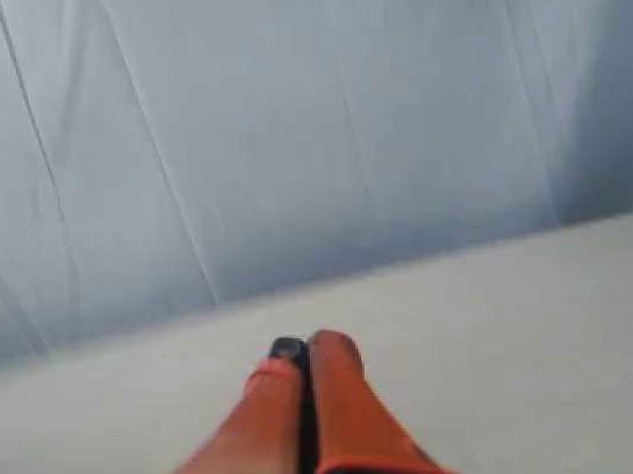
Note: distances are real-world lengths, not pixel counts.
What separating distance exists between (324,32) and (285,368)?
601 millimetres

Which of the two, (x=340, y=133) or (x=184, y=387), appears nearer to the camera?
(x=184, y=387)

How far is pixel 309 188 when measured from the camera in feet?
2.360

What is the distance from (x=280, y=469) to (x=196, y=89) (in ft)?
2.122

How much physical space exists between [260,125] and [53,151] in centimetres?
25.2

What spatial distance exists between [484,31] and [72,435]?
1.868 feet

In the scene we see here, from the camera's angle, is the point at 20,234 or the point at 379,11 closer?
the point at 379,11

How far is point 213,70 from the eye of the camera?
2.176 ft

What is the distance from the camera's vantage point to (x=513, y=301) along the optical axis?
52.7cm

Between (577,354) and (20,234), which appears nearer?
(577,354)

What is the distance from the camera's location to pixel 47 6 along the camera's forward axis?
0.637 meters

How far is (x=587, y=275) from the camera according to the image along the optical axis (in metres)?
0.541

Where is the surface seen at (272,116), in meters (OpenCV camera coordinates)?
(-0.052, -0.142, 0.684)

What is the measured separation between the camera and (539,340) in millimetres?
472

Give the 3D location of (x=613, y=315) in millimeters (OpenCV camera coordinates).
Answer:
(240, 63, 483)

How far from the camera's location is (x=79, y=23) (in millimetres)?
644

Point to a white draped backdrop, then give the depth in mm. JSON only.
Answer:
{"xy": [291, 117], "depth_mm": 684}

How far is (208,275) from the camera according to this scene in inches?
30.28
